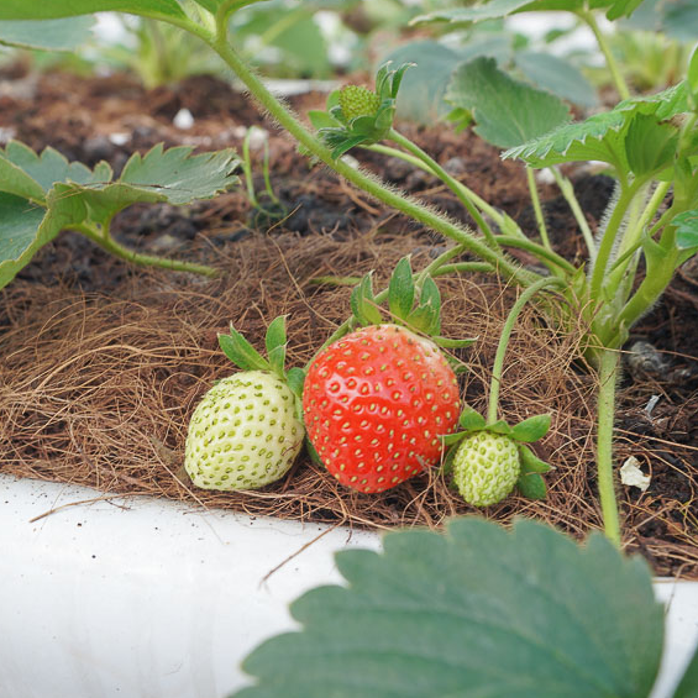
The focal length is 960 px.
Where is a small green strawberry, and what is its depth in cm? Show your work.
Pixel: (247, 418)
Opposite edges: (224, 488), (281, 318)
Size in the image = √((281 − 224)² + (488 − 318)²) = 179 px
True size ≈ 3.8 cm
Distance = focal length × true size / size in the image = 960 × 3.8 / 179 = 20.4 cm
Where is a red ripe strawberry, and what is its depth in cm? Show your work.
Pixel: (379, 407)
Opposite edges: (351, 488), (405, 329)
Size in the image = √((405 − 351)² + (488 − 329)²) = 168 px
True size ≈ 3.4 cm
Distance = focal length × true size / size in the image = 960 × 3.4 / 168 = 19.4 cm
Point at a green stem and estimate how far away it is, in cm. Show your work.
Pixel: (352, 171)
Opposite edges: (184, 27), (528, 284)
Size in the image = √((528 − 184)² + (284 − 27)²) = 429 px
True size ≈ 10.0 cm
Distance = focal length × true size / size in the image = 960 × 10.0 / 429 = 22.4 cm
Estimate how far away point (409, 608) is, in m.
0.153
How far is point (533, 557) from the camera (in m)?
0.158
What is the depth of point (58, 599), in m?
0.191
